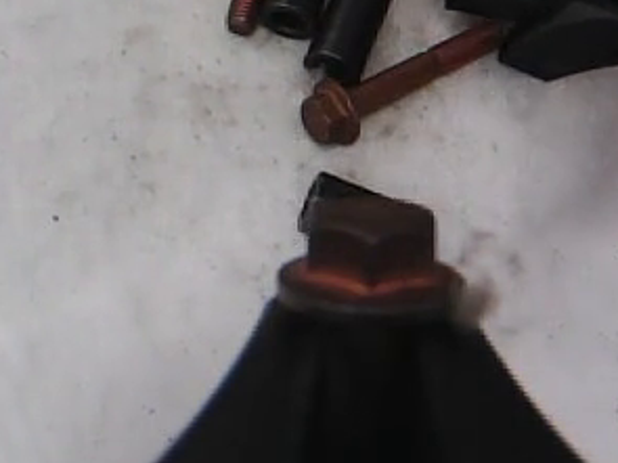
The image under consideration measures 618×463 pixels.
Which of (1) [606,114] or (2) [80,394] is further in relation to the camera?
(1) [606,114]

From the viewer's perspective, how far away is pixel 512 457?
8.5cm

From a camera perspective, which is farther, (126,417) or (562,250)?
(562,250)

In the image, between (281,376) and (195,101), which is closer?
(281,376)

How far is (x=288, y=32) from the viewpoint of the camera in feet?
1.01

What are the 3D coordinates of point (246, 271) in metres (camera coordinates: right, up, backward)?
(-0.017, -0.010, -0.284)

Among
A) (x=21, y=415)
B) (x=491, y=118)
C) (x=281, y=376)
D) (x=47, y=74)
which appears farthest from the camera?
(x=491, y=118)

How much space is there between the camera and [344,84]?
302mm

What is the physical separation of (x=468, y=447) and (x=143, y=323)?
19.5cm

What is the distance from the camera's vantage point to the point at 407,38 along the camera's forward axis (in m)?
0.32

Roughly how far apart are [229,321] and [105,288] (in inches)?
1.30

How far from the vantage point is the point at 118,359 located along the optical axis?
26.9 centimetres

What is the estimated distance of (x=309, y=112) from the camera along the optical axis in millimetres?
295

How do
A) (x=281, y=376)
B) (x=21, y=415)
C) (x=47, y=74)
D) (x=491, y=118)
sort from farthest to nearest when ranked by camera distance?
(x=491, y=118) → (x=47, y=74) → (x=21, y=415) → (x=281, y=376)

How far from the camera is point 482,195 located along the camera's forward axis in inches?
12.18

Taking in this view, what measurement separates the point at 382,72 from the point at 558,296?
0.08 m

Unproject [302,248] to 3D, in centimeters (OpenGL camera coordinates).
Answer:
(-0.2, -0.5, -29.0)

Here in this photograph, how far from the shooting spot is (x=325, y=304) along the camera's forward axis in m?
0.11

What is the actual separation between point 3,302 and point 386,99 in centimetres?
11.9

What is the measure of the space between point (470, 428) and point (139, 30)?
0.760 feet

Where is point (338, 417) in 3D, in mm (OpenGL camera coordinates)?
(3, -19, -108)

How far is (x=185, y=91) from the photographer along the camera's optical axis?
29.7 cm

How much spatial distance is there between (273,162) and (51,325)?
0.244 feet
